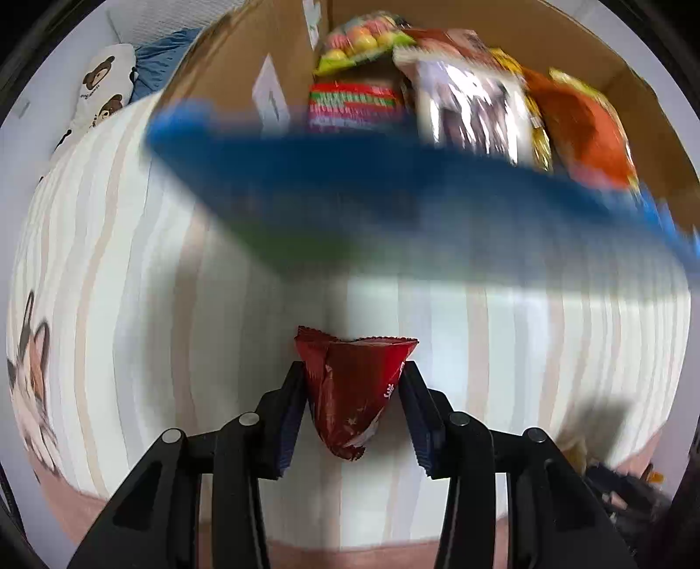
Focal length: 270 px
depth of the dark red snack packet located at (355, 390)
(Unit: millimeters) Answer in JSON.
=> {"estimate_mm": 89}
Distance of point (143, 317) from the lens, in millimeters? Answer in JSON.
=> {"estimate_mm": 115}
Give me the depth of the striped bed sheet located at (131, 263). (Unit: millimeters) Answer in JSON.
=> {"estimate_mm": 117}
From this vantage point, how far off is point (371, 105), in millimeters? Answer in JSON.
=> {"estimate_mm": 136}
